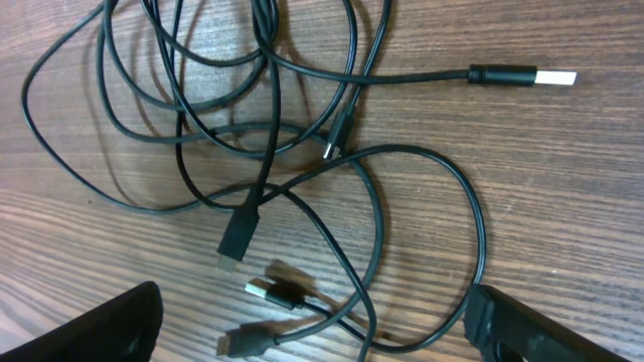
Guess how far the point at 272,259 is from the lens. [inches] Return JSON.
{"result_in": 7.4}

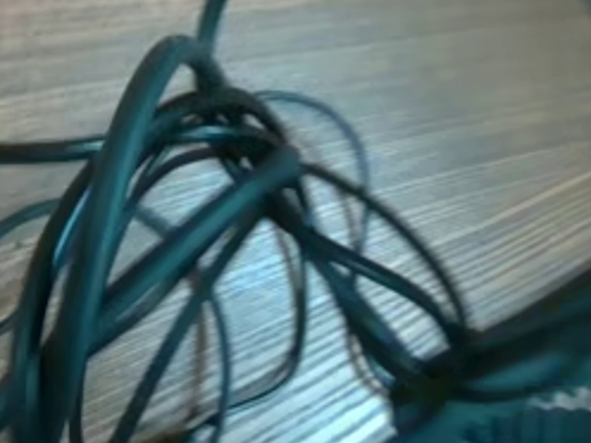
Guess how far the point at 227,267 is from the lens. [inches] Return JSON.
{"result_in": 11.5}

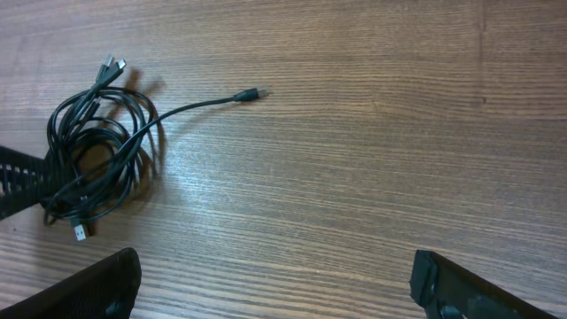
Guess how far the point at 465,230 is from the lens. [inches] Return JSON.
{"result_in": 7.6}

